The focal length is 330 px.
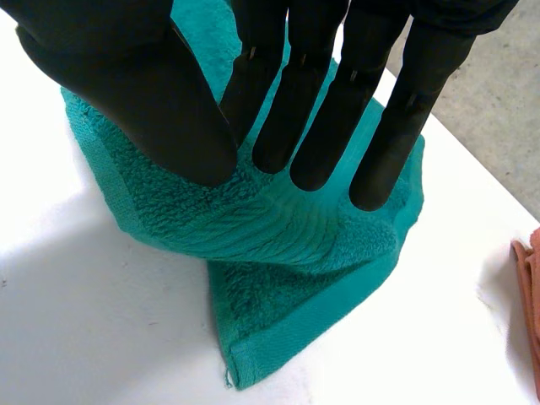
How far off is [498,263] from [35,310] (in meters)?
0.378

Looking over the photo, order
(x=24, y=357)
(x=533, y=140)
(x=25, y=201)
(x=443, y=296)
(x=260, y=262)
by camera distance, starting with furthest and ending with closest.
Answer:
(x=533, y=140)
(x=443, y=296)
(x=260, y=262)
(x=25, y=201)
(x=24, y=357)

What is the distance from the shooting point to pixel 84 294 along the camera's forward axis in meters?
0.114

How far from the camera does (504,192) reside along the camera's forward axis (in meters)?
0.544

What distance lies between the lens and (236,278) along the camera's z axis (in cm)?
14.9

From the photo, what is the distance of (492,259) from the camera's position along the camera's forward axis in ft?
1.070

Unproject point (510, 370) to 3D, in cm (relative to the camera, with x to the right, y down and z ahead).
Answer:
(16.8, 11.8, 22.7)

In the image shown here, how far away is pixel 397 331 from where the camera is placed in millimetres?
190

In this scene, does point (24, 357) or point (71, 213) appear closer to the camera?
point (24, 357)

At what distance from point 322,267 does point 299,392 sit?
0.062 metres

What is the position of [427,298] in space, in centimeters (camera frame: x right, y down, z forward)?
(10.9, 6.7, 22.6)

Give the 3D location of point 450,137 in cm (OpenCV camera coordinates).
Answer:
(31.4, -10.7, 56.6)

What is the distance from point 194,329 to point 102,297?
3.6 centimetres

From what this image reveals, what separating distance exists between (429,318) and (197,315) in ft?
0.522

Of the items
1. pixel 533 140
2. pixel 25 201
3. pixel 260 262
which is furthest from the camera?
pixel 533 140

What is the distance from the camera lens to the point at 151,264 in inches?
5.27

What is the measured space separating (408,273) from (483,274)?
114mm

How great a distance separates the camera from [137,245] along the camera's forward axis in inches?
5.32

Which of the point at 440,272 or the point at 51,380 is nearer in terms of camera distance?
the point at 51,380

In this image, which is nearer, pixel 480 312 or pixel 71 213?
pixel 71 213

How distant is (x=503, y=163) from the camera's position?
555 millimetres

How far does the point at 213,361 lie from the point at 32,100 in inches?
5.47

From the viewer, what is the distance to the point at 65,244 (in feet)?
0.396
